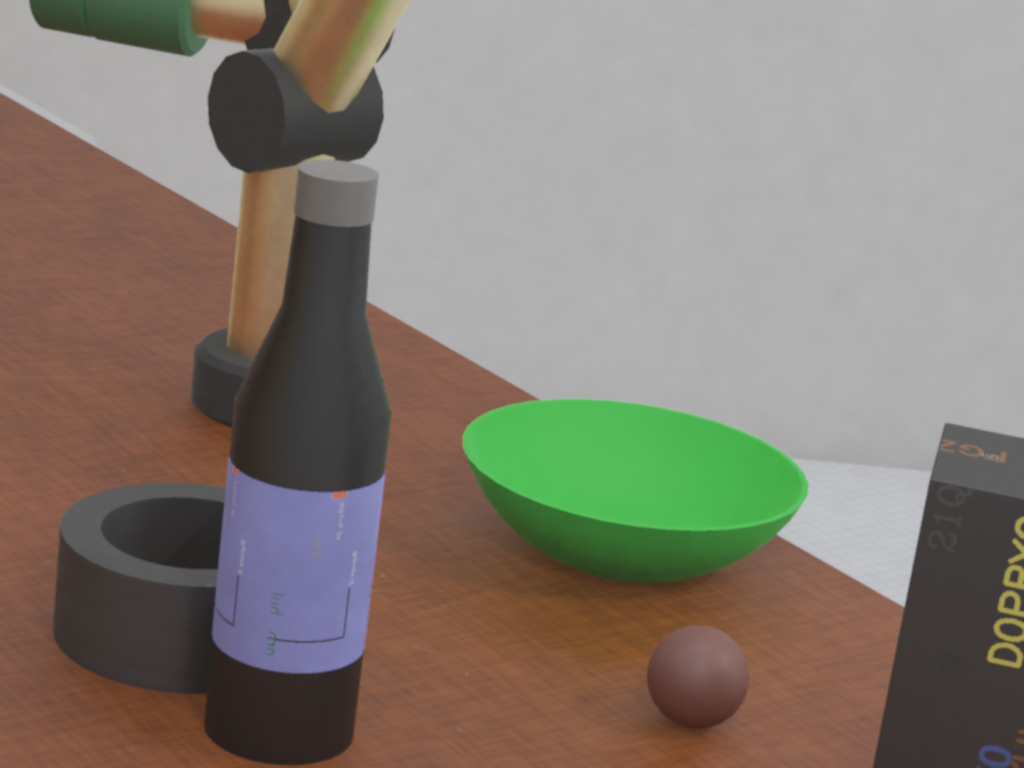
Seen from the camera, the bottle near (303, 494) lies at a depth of three feet.
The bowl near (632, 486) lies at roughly four feet from the camera.
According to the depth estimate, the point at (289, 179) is four feet from the camera.
